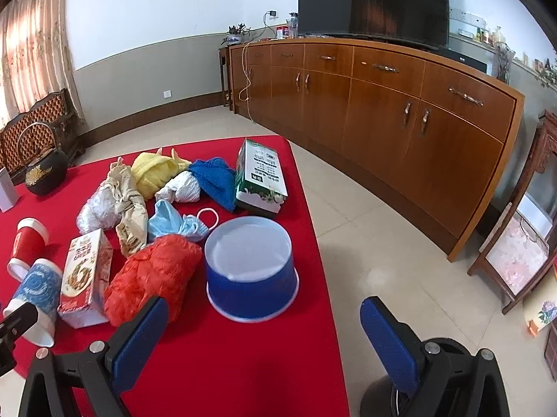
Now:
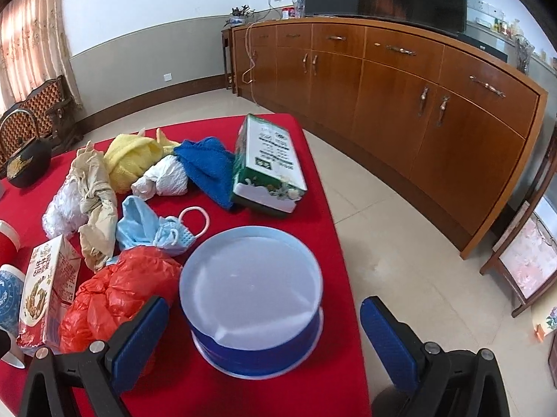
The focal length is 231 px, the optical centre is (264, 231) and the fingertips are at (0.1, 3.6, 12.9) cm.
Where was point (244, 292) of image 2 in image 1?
[244, 256]
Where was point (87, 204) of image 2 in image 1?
[122, 206]
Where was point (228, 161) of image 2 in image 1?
[231, 176]
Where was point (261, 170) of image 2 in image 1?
[255, 182]
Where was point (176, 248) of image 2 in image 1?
[196, 236]
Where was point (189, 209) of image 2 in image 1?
[204, 210]
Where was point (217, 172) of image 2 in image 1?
[223, 184]
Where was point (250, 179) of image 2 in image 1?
[247, 188]
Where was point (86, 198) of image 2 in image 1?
[121, 201]
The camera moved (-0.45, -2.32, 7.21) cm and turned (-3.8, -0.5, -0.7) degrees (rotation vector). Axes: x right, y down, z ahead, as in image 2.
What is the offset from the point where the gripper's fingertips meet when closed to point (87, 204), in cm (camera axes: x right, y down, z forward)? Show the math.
Match in image 1: (122, 206)
Lens distortion: too large to triangulate
Depth ≈ 16.8 cm
Right of the camera ≈ -16.6 cm
Down from the camera ≈ -2.6 cm
From the fingertips = (right, down, depth) - fingertips = (-16.6, -2.6, 16.8) - (0.1, 3.6, 12.9) = (-16.7, -6.2, 3.9) cm
Would the fingertips close on that exact spot? no
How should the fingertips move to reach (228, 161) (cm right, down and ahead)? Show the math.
Match in image 1: (231, 176)
Lens distortion: small
With the camera's turn undone = (231, 176) rotated by (3.8, 0.5, 0.7) degrees = (233, 159)
Parallax in x = 233 - 228 = 5 px, too small to triangulate
Depth ≈ 21.0 cm
Right of the camera ≈ -3.4 cm
Down from the camera ≈ -6.6 cm
From the fingertips = (right, down, depth) - fingertips = (-3.4, -6.6, 21.0) - (0.1, 3.6, 12.9) = (-3.5, -10.2, 8.1) cm
Would the fingertips close on that exact spot? no
